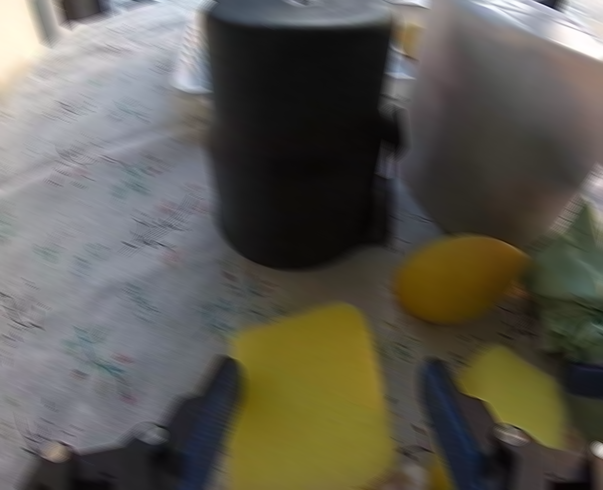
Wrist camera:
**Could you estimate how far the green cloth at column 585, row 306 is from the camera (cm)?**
11.6 cm or so.

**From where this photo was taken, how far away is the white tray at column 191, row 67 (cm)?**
Roughly 23.7 cm from the viewpoint.

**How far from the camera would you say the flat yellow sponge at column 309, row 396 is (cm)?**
11.2 cm.

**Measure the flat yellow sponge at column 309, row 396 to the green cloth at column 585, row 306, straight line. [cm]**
Close to 12.6 cm.

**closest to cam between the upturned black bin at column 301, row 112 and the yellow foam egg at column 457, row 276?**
The upturned black bin is closer.

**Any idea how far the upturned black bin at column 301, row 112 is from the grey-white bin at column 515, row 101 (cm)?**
My estimate is 8.1 cm.

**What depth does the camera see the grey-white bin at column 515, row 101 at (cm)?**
Approximately 10.7 cm.

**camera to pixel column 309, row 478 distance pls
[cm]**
Pixel column 309, row 478 sits about 9.6 cm away.

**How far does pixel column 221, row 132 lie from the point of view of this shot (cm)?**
It's 12.5 cm away.

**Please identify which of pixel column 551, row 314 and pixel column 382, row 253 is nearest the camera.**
Pixel column 551, row 314 is closer to the camera.

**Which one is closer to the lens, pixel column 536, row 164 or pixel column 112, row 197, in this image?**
Pixel column 536, row 164.

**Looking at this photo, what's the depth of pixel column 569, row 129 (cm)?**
It's roughly 11.1 cm from the lens.

